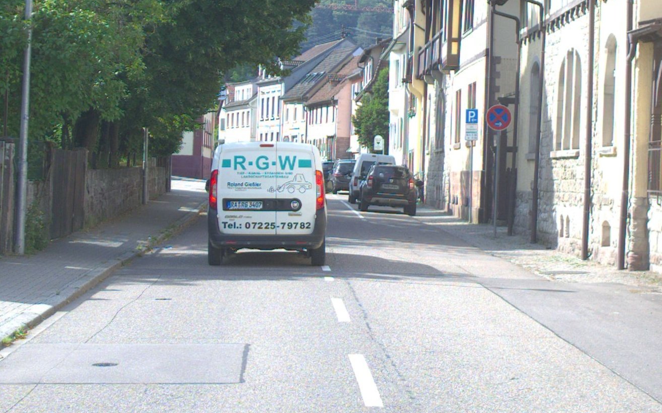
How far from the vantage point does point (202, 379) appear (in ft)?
40.1

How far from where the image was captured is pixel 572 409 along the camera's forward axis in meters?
11.3

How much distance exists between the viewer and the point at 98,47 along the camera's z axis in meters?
24.7

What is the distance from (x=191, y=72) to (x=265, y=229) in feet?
49.1

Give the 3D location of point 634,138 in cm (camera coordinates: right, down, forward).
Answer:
(496, -111, 2833)

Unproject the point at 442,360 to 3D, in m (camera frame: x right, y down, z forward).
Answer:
(0.88, 1.22, 13.75)

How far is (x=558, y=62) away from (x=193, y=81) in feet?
29.9

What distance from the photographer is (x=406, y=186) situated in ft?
184

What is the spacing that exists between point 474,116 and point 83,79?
3175 centimetres

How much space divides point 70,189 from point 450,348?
14.8 metres

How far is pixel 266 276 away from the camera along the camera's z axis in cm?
2306

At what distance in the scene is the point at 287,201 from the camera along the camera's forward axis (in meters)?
24.8

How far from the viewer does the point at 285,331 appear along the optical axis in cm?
1589

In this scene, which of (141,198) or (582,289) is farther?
(141,198)

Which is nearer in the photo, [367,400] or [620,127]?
[367,400]

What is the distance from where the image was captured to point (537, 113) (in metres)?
40.5

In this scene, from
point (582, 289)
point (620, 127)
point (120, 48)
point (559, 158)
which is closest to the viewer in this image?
point (582, 289)

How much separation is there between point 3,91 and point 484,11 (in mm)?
30110

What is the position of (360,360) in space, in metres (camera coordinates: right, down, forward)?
(0.23, 1.21, 13.66)

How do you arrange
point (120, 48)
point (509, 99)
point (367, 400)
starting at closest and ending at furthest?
point (367, 400)
point (120, 48)
point (509, 99)

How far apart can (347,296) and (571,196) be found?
15582mm

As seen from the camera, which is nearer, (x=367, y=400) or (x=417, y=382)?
(x=367, y=400)

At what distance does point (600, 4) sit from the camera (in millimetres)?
31978
